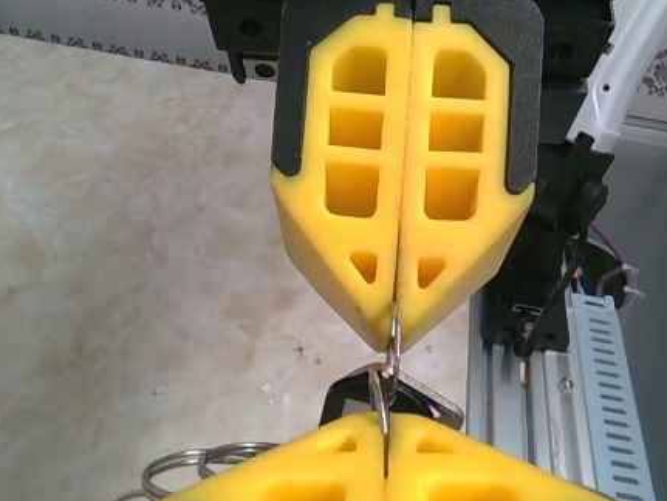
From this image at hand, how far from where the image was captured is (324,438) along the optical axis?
8.3 cm

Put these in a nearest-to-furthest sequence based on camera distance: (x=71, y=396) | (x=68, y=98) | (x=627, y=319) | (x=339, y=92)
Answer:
1. (x=339, y=92)
2. (x=71, y=396)
3. (x=627, y=319)
4. (x=68, y=98)

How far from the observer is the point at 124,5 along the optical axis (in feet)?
2.630

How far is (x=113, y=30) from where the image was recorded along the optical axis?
2.722ft

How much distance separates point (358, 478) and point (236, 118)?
25.57 inches

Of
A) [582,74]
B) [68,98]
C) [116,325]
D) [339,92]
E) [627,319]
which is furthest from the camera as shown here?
[68,98]

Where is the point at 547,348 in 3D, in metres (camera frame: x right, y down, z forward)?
(0.171, 0.079, 0.479)

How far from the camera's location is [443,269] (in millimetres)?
112

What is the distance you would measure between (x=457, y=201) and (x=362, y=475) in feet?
0.205

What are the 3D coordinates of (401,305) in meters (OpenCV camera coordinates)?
(0.013, 0.010, 0.111)

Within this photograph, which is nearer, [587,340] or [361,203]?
[361,203]

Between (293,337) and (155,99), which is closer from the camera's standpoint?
(293,337)

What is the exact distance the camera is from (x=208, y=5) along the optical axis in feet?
0.489

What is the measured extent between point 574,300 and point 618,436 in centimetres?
13.0

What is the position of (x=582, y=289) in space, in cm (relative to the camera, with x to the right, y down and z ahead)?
(22.4, 3.6, 53.4)

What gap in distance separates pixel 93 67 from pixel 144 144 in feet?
0.579

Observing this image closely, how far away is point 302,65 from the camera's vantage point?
0.118 metres

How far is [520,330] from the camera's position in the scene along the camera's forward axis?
481mm

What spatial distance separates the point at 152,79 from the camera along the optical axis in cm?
73.3

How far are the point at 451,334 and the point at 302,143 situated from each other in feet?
1.297

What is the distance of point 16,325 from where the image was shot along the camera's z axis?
0.470m

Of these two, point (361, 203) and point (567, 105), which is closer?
point (361, 203)

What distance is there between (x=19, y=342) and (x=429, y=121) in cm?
43.2
